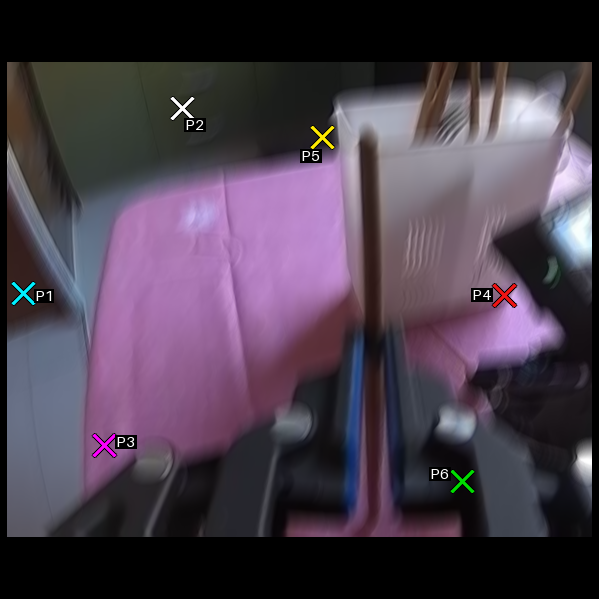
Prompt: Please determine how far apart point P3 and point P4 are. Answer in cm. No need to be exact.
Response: about 33 cm

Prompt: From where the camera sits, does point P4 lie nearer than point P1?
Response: yes

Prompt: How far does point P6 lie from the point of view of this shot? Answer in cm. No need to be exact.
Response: about 7 cm

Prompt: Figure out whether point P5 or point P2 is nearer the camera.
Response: point P2

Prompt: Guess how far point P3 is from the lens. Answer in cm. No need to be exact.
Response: about 29 cm

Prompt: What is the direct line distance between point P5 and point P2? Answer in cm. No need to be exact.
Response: about 66 cm

